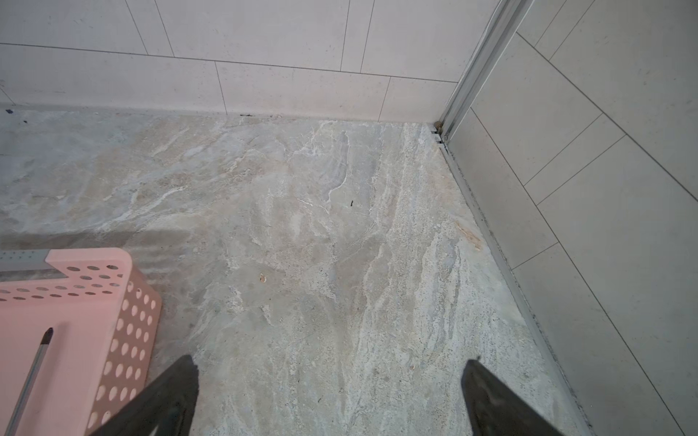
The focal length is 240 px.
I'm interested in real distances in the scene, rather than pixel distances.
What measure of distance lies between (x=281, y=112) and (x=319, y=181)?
0.580 feet

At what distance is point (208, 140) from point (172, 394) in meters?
0.41

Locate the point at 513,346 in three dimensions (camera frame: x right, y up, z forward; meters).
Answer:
(0.212, -0.137, 0.300)

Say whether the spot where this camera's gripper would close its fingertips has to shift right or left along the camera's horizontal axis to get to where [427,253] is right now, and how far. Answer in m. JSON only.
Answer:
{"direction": "right", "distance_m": 0.126}

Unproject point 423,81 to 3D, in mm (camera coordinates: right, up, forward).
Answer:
(160, 259, 468)

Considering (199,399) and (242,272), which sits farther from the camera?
(242,272)

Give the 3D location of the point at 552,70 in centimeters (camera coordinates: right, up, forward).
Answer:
(29.1, 20.0, 33.5)

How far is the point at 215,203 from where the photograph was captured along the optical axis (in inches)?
13.54

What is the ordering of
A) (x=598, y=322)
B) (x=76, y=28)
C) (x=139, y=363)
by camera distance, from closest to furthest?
1. (x=139, y=363)
2. (x=598, y=322)
3. (x=76, y=28)

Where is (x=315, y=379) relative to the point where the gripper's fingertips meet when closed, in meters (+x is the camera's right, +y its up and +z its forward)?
(-0.024, -0.098, 0.159)

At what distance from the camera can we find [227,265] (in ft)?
0.99

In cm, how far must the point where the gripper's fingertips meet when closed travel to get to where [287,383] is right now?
19.0

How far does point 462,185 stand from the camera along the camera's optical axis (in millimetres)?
441

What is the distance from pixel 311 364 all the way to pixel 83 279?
0.745 feet

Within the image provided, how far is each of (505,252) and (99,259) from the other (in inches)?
20.49

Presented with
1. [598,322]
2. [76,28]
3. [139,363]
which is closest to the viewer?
[139,363]

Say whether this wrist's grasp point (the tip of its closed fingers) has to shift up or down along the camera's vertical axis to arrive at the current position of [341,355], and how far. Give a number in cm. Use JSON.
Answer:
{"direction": "down", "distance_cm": 8.2}

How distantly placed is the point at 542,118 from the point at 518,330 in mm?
278

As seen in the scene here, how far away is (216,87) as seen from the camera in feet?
1.35

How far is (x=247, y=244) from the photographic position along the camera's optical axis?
0.32 m

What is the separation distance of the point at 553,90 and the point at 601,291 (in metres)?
0.25

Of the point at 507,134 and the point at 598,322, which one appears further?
the point at 507,134

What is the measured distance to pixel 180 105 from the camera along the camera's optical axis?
1.373 feet

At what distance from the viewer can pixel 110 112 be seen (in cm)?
40.2

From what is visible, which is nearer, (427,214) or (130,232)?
(130,232)

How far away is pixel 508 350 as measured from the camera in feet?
0.97

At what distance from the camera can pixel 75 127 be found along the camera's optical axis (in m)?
0.38
